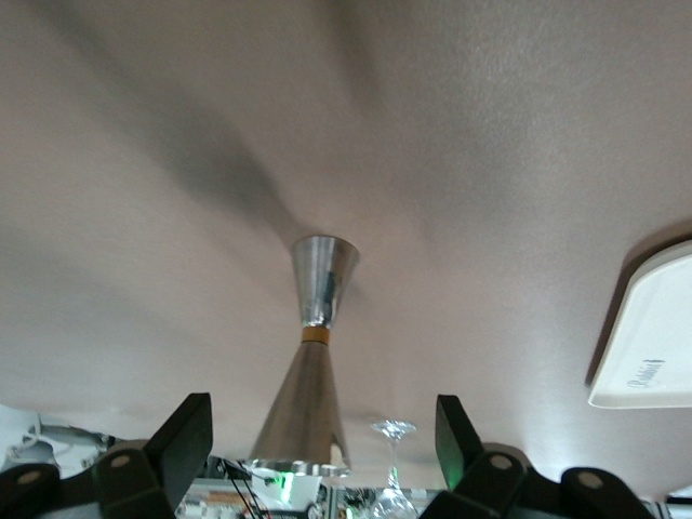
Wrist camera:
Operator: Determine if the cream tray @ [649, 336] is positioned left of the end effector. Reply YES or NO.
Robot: NO
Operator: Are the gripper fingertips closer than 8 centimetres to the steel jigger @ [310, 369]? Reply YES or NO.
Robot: YES
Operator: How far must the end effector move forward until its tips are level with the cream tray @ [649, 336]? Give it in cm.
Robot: The cream tray @ [649, 336]: 14.5 centimetres.
